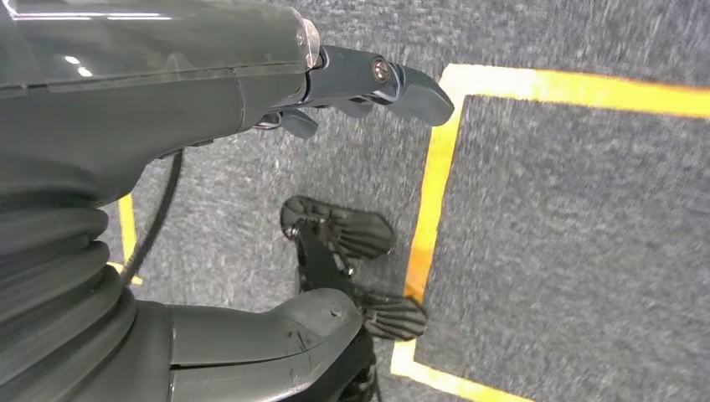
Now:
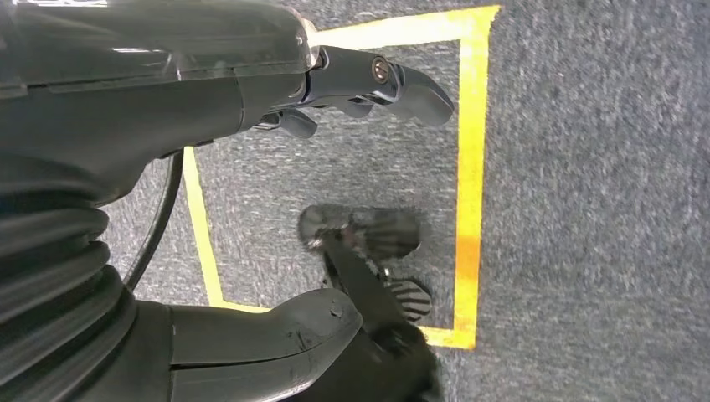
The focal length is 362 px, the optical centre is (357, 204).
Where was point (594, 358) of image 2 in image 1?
out of view
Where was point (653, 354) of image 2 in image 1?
out of view
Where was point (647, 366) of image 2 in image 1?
out of view
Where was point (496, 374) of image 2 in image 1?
out of view
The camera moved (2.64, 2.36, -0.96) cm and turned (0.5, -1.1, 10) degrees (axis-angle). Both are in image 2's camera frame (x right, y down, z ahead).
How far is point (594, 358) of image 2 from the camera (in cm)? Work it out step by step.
In image 1: out of view, so can't triangulate
Depth ≈ 32.7 cm
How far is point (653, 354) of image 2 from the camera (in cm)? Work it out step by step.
In image 1: out of view, so can't triangulate
Depth ≈ 30.9 cm
